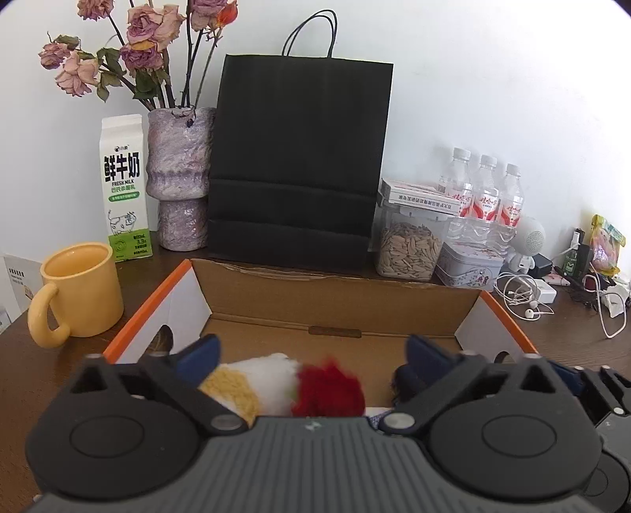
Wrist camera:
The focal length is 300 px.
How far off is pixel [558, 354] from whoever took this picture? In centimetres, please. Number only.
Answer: 29.2
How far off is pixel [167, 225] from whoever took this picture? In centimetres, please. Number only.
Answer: 45.2
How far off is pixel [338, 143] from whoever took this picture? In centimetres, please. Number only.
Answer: 38.8
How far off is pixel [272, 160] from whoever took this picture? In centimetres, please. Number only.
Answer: 40.6
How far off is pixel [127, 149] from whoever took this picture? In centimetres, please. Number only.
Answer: 35.0
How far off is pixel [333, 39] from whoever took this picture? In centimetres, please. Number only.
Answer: 37.2
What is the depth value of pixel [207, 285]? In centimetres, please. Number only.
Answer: 30.0
